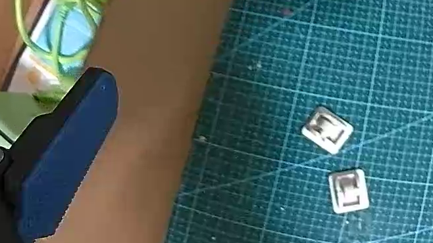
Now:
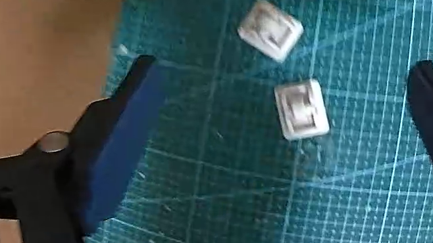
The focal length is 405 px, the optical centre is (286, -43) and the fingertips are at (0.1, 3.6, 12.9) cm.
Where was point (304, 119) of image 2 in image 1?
[351, 198]
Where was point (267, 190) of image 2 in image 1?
out of view
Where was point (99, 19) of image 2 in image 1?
[180, 114]
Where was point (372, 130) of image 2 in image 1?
[401, 206]
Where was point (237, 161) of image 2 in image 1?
[295, 228]
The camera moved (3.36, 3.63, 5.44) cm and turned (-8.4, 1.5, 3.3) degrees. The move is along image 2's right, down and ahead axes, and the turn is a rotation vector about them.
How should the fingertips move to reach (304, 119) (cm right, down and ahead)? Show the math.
In image 1: (351, 198)
Lens distortion: too large to triangulate
Estimated depth ≈ 19.1 cm
Right of the camera ≈ 0.9 cm
Down from the camera ≈ 8.1 cm
From the fingertips = (right, down, depth) − fingertips = (0.9, 8.1, 19.1) − (0.1, 3.6, 12.9) = (0.8, 4.5, 6.2) cm
Between the fingers? no
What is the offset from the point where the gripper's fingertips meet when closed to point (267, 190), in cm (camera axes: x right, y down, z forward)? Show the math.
In image 1: out of view, so can't triangulate
Estimated depth ≈ 18.2 cm
Right of the camera ≈ -1.0 cm
Down from the camera ≈ 11.9 cm
From the fingertips = (right, down, depth) − fingertips = (-1.0, 11.9, 18.2) − (0.1, 3.6, 12.9) = (-1.1, 8.3, 5.3) cm
Between the fingers? no
